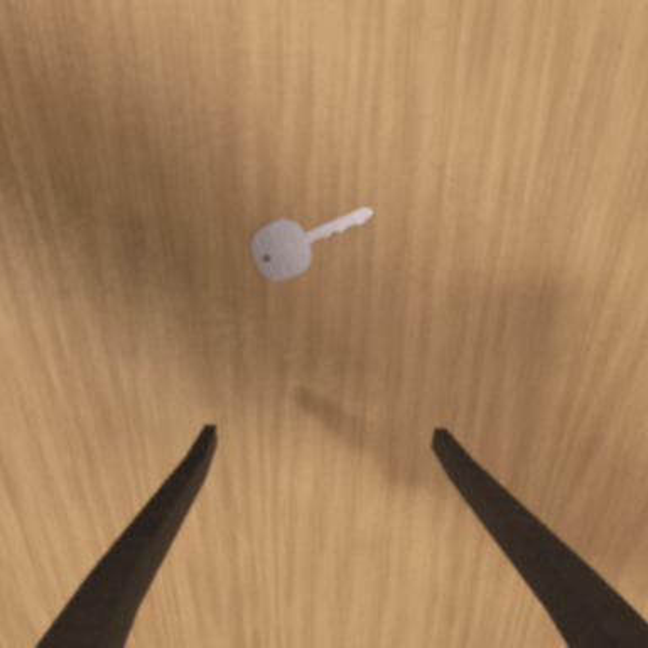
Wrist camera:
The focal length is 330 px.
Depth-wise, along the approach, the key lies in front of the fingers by 58 mm.
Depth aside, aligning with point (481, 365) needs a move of 94 mm to the right and 1 mm up.
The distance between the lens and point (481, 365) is 185 mm.
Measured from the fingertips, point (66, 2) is 205 mm away.
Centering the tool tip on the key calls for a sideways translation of 12 mm to the left.
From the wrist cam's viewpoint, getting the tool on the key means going up.
